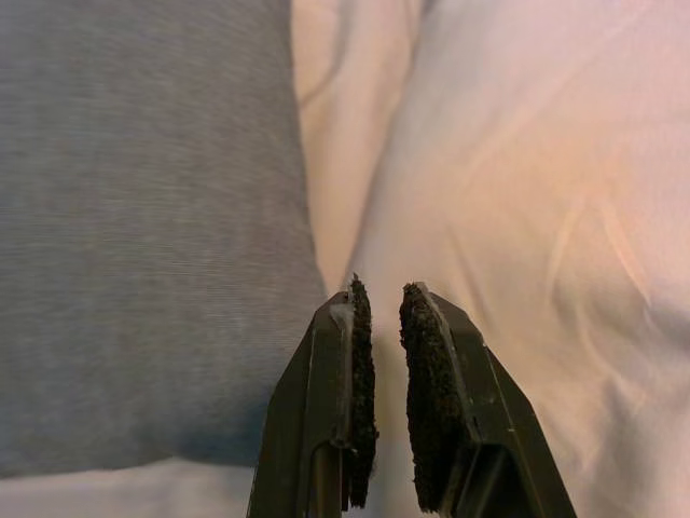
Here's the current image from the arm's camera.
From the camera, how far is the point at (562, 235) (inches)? 4.8 in
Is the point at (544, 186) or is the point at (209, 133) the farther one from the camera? the point at (209, 133)
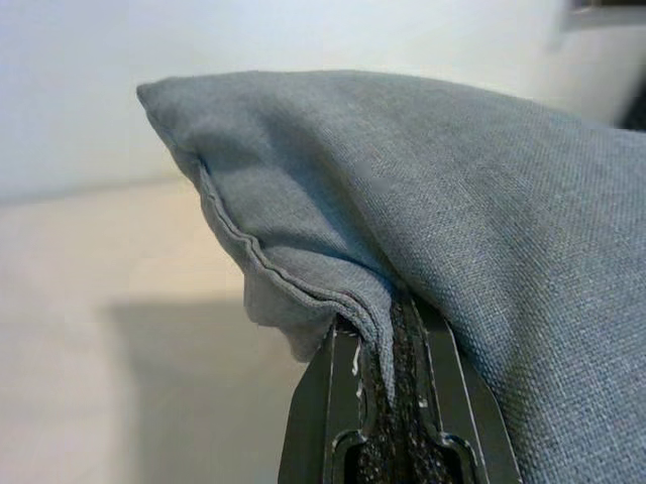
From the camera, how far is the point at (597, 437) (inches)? 2.7 in
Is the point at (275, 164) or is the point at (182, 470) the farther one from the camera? the point at (182, 470)
